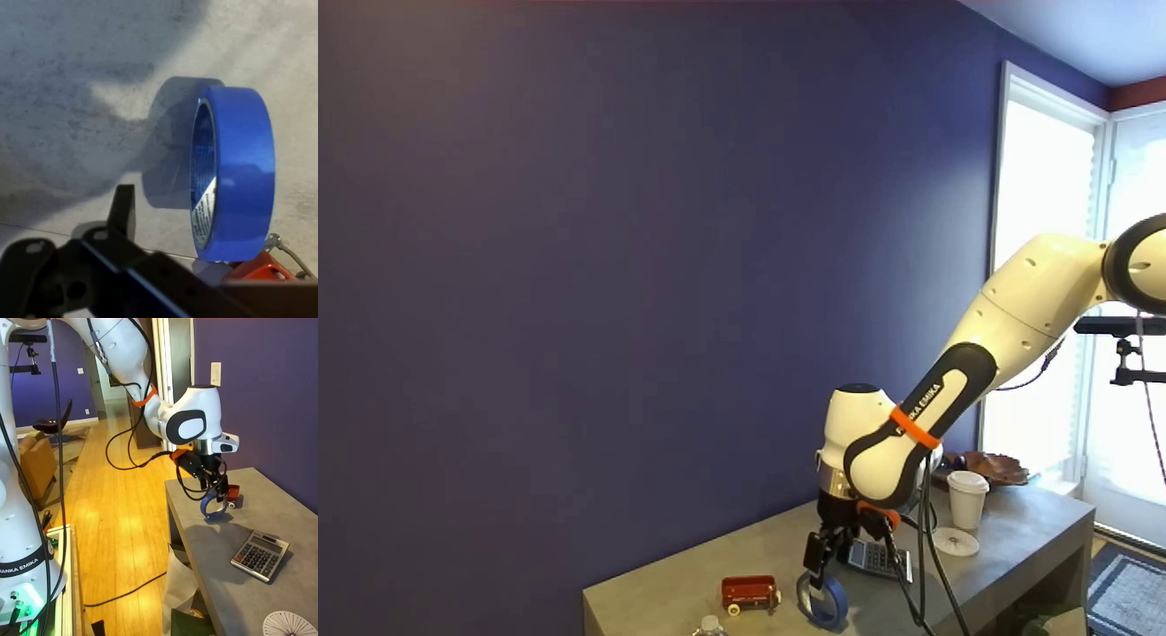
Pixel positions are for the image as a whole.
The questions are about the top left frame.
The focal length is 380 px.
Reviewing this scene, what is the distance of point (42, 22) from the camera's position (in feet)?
0.70

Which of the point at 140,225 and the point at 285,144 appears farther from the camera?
the point at 140,225

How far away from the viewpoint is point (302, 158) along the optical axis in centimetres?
25.8

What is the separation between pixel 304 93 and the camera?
23.6 cm

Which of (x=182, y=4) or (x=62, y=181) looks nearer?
(x=182, y=4)

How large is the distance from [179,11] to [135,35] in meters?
0.03

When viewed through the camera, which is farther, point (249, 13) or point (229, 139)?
point (249, 13)

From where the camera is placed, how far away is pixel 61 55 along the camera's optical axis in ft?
0.73

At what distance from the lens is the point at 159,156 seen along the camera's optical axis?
254mm

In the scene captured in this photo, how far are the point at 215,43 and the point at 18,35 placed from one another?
0.11 metres

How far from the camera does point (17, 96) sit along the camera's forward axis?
233 millimetres

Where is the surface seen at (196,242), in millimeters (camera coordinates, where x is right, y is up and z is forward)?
(21, -47, 213)

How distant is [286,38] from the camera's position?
0.722ft

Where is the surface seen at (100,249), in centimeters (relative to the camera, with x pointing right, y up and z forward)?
(-1.7, -2.6, 10.9)

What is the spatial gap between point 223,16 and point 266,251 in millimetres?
163

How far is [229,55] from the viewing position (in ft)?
0.73
